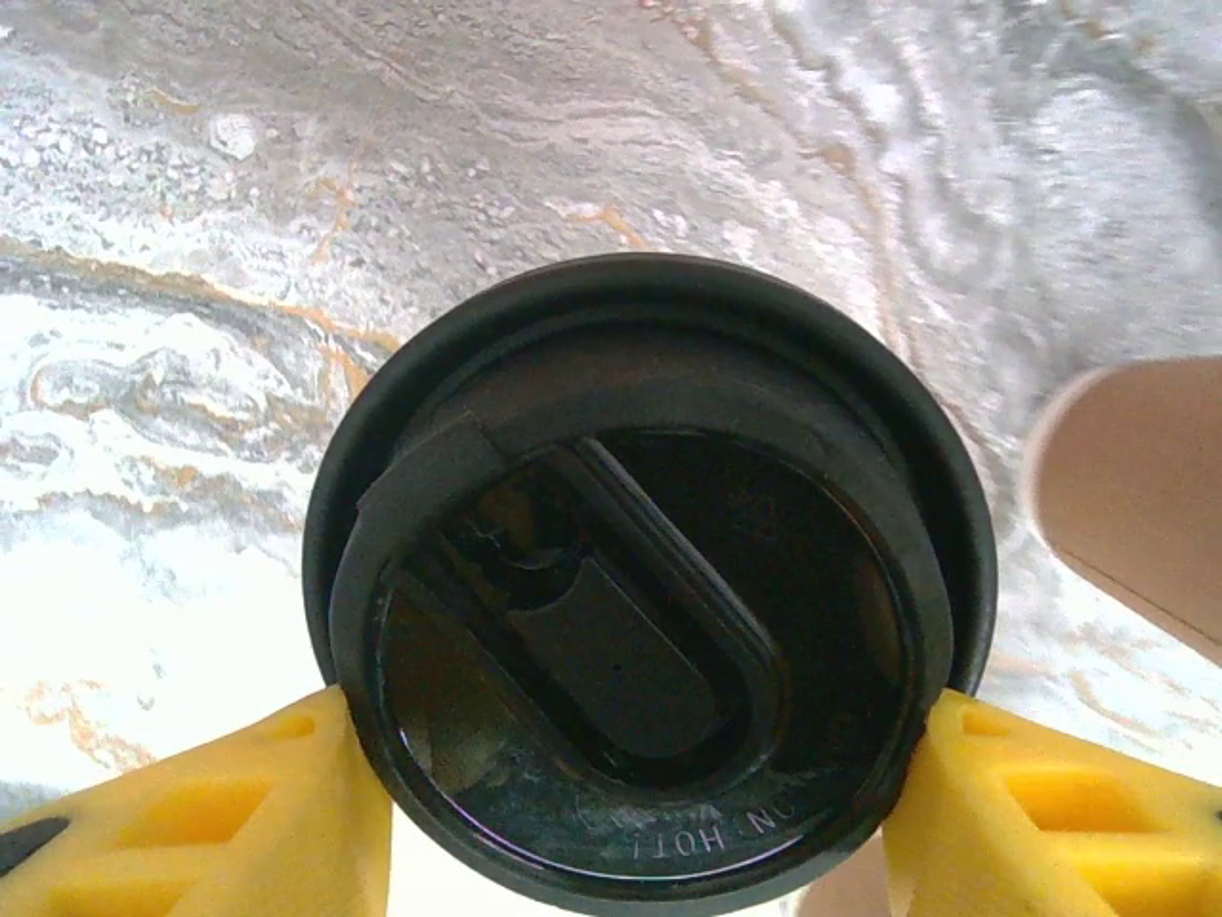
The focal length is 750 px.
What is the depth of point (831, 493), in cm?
7.7
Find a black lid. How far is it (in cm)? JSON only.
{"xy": [652, 574], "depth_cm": 8.0}
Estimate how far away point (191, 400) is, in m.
0.186
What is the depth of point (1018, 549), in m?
0.227
